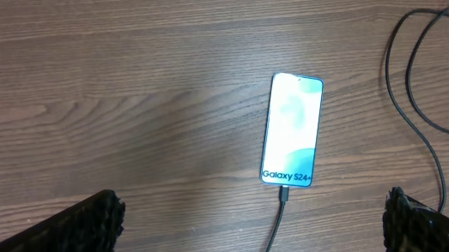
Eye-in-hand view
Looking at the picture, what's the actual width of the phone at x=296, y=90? 7.4 cm.
